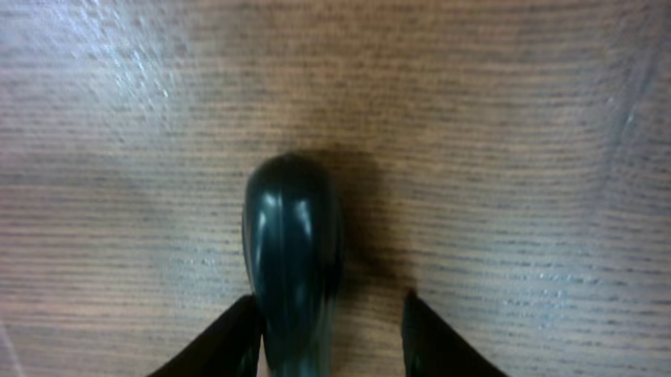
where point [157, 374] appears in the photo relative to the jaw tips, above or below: Below.
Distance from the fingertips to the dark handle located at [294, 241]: 0.03 metres.
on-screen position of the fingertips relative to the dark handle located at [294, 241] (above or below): Below.
